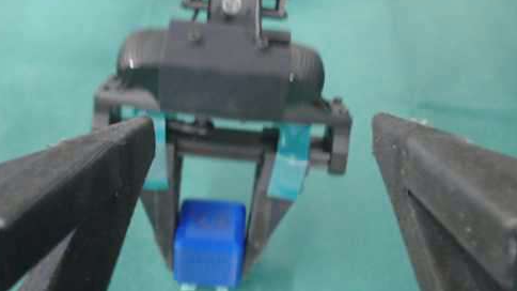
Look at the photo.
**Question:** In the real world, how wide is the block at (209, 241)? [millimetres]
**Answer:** 36 mm, roughly.

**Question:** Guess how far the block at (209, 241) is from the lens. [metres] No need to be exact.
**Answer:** Approximately 0.36 m.

